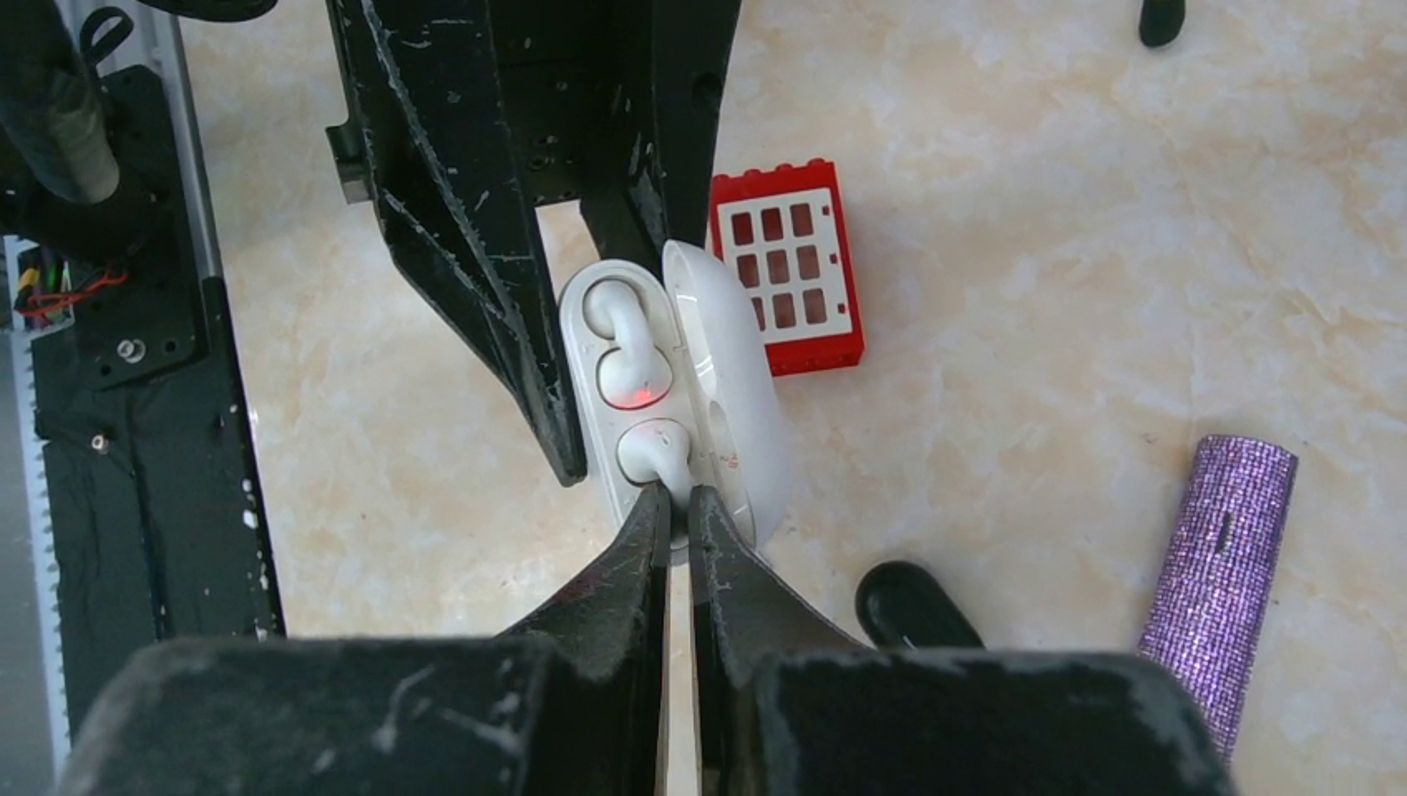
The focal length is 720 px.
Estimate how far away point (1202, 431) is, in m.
0.334
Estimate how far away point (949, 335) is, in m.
0.356
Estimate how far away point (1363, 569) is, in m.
0.315
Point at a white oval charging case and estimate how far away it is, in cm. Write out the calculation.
Location: (720, 398)
Opposite edges: (581, 419), (772, 382)
Apparent size = √((772 - 581)² + (419 - 382)²) = 195 px
True size ≈ 3.9 cm
Depth = focal length · true size / apparent size = 720 · 3.9 / 195 = 14.4 cm
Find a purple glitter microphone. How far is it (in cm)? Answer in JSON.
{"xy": [1218, 567], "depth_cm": 28.9}
